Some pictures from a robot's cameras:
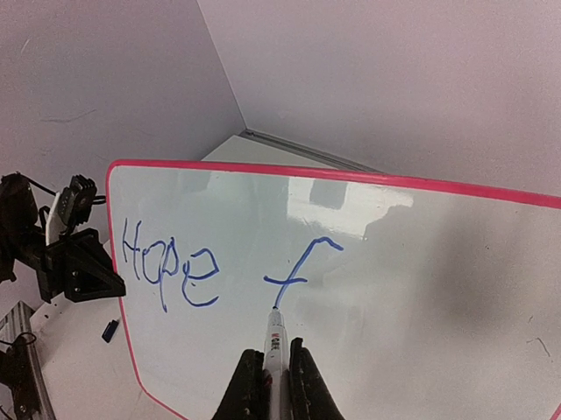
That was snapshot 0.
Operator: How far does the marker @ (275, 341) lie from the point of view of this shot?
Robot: 88 millimeters
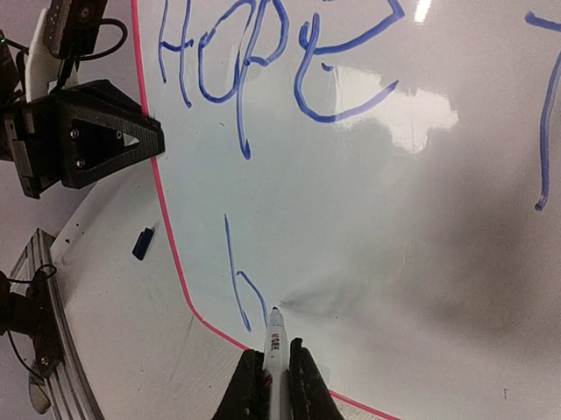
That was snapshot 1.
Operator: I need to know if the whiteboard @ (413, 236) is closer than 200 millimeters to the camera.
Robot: Yes
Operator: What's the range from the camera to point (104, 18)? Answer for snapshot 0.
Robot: 449 millimeters
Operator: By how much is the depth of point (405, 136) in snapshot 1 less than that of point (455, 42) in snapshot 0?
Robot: 196 millimeters
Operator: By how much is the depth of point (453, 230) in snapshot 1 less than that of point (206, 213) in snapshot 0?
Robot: 117 millimeters
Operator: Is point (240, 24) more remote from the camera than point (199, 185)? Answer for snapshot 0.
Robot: Yes
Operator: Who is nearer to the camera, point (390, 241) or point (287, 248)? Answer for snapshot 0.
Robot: Point (390, 241)
